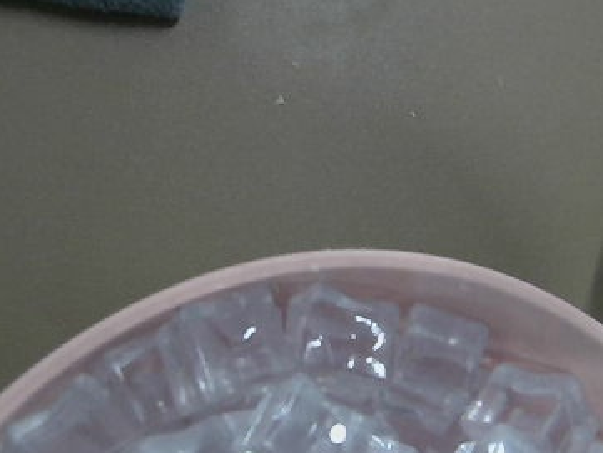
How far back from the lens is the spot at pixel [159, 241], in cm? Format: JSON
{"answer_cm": 24.4}
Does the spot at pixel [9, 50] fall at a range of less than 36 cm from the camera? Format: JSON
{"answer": true}
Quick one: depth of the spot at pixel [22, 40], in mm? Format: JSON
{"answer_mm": 234}
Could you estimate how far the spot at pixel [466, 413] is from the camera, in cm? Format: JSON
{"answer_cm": 19.7}
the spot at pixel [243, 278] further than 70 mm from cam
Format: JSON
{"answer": true}
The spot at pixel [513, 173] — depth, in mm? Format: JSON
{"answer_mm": 276}
